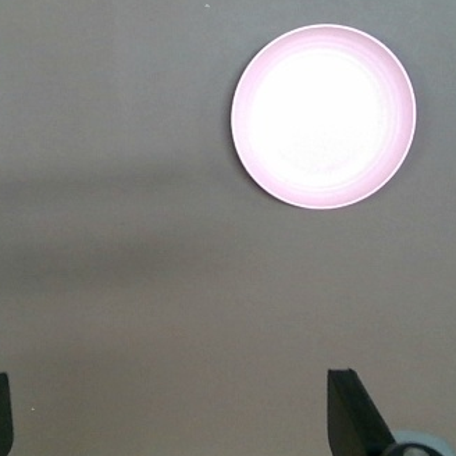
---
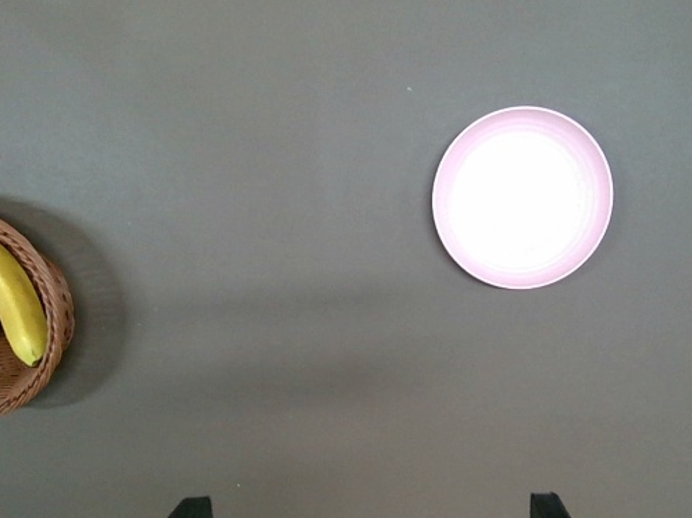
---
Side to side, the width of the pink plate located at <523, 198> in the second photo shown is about 7.8 inches.
